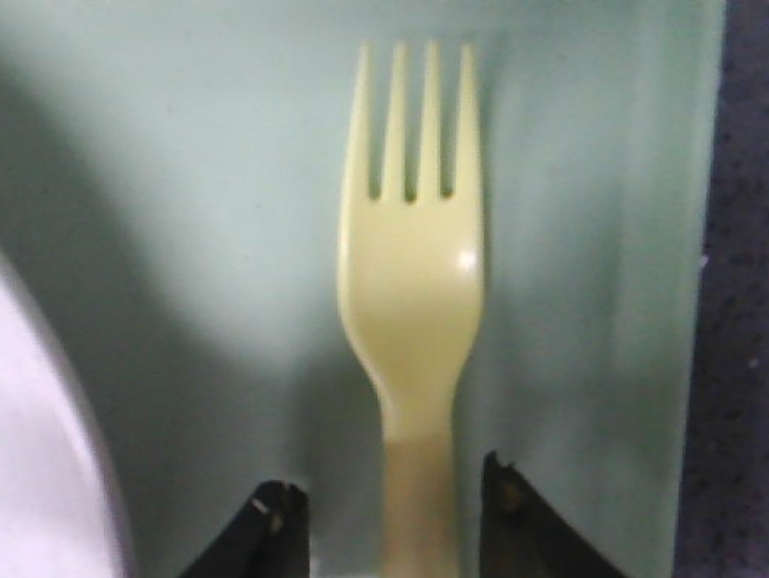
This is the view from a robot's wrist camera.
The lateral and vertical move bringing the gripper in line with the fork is 0 centimeters right and 4 centimeters up.
